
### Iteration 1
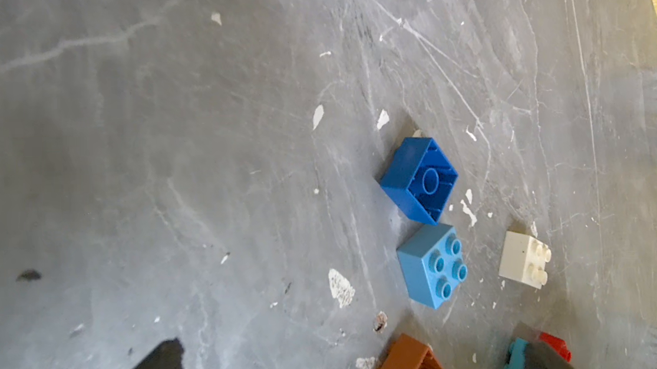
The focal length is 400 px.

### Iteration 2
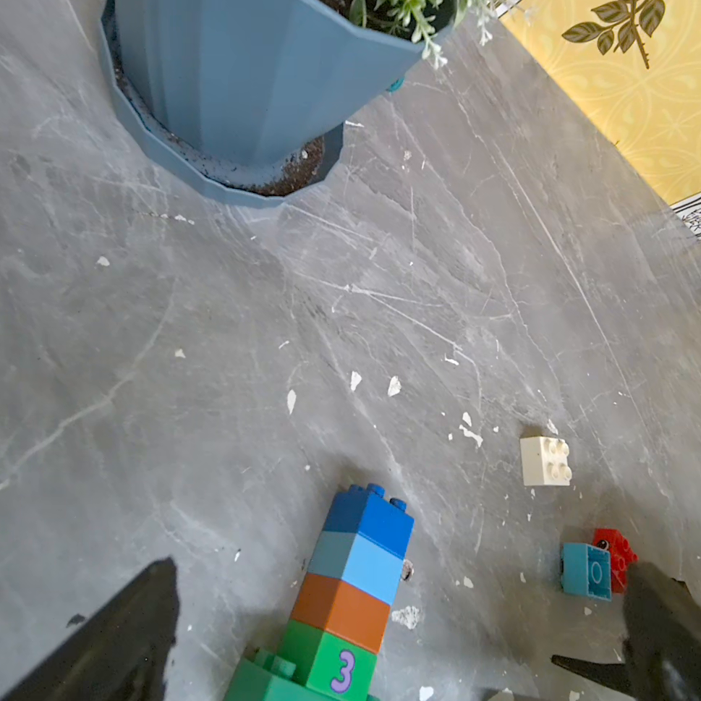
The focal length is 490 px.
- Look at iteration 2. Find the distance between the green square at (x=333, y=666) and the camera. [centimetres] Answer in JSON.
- {"answer_cm": 20.1}

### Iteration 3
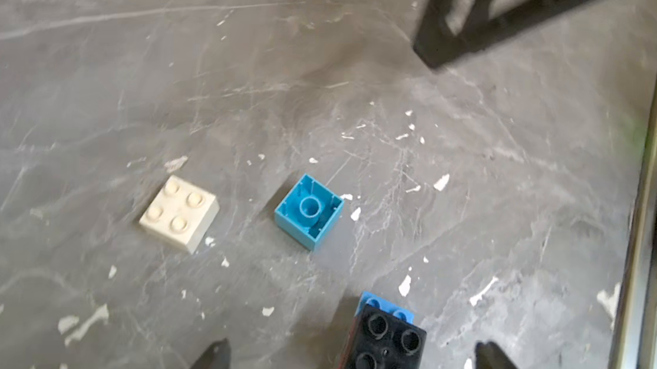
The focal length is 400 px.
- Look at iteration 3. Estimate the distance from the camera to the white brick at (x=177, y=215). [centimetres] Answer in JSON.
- {"answer_cm": 23.3}
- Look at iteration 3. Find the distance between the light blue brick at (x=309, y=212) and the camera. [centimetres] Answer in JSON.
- {"answer_cm": 25.3}
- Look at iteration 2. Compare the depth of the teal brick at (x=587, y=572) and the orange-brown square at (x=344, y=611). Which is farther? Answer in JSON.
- {"answer": "teal brick"}
